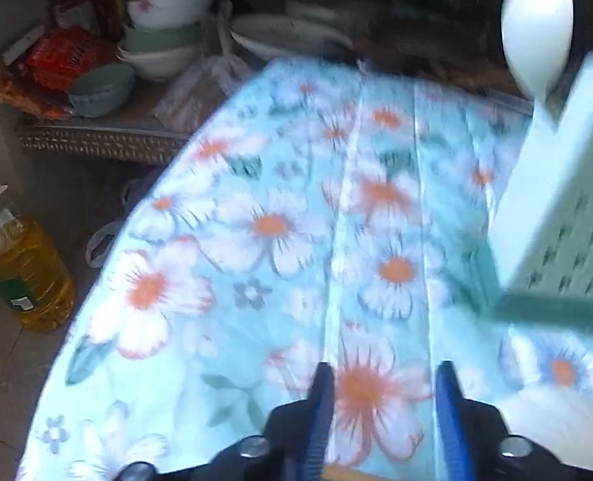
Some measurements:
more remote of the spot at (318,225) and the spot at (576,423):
the spot at (318,225)
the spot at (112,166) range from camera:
0.892m
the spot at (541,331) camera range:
0.177m
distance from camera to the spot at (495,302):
0.185m
